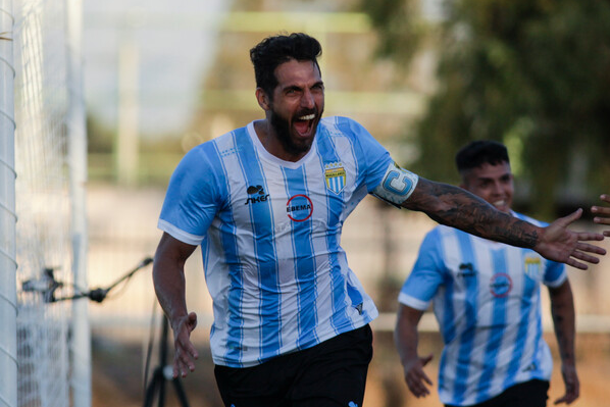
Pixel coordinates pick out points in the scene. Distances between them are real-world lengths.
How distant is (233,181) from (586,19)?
1599cm

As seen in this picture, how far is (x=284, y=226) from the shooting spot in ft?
26.6

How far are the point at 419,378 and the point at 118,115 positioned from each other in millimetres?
37174

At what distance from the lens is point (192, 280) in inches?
1157

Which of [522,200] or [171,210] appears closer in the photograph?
[171,210]

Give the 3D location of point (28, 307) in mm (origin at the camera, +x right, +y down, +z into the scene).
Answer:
(-1534, 576, 9957)

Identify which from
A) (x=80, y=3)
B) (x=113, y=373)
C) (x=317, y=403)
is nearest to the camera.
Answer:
(x=317, y=403)

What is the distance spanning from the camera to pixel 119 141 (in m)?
47.5

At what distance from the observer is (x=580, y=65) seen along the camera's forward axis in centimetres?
2362

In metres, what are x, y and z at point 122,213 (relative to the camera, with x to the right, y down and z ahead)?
(-4.62, 0.26, 45.59)

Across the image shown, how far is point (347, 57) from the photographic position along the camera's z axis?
4723 cm

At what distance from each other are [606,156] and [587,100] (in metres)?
2.22

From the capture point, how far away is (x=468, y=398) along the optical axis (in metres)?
10.9

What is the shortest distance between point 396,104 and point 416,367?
1427 inches

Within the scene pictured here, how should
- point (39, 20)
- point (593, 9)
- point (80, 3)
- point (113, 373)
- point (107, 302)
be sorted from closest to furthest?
point (39, 20), point (80, 3), point (593, 9), point (113, 373), point (107, 302)

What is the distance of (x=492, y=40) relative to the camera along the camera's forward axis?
80.2 feet

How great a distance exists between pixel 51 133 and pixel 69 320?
2130mm

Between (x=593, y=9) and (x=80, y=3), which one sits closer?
(x=80, y=3)

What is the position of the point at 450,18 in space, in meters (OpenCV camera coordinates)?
(2.09, -2.65, 25.85)

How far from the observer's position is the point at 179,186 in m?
8.04

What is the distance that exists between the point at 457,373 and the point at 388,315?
20.3 meters

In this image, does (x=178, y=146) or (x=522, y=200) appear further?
(x=178, y=146)

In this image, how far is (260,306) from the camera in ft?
27.1
